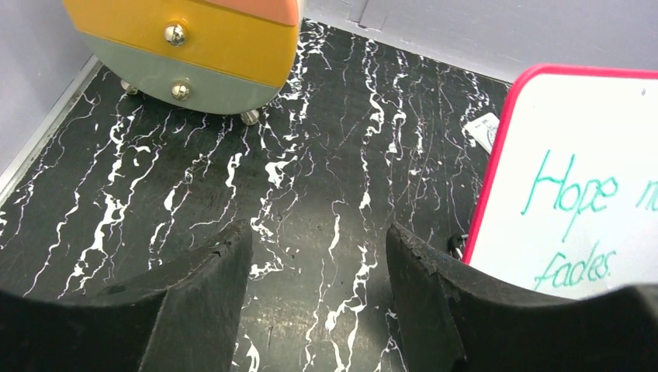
* **3D dist the spot at pixel 128,76 to the spot at pixel 140,244 (m):** 0.194
* **distance between the spot at pixel 320,293 and the spot at pixel 372,320 (m):** 0.067
* **the spot at pixel 372,320 depth (m):** 0.373
* **camera-to-spot at pixel 240,252 distance (m):** 0.126
* **the spot at pixel 167,77 or the spot at pixel 574,71 in front:** spot at pixel 574,71
* **the spot at pixel 140,244 observed depth (m):** 0.348
* **distance camera to the spot at pixel 128,76 (m):** 0.382
